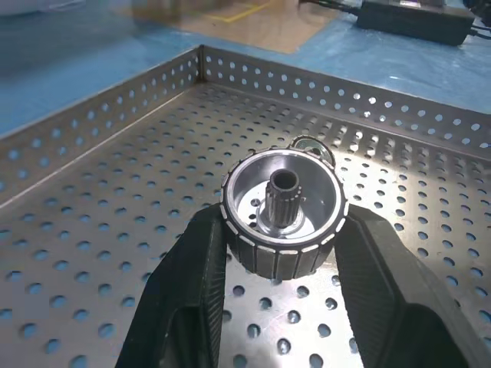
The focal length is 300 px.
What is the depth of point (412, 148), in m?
0.263
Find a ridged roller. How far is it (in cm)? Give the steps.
Location: (285, 210)
Edge pixels: (281, 228), (284, 169)
Apparent size = sqrt((284 - 281)**2 + (228 - 169)**2) = 59 px
Actual size ~ 1.8 cm
Distance from the camera = focal length * actual size / apparent size = 300 * 1.8 / 59 = 9.2 cm
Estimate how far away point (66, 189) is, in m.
0.199
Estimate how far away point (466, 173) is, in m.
0.239
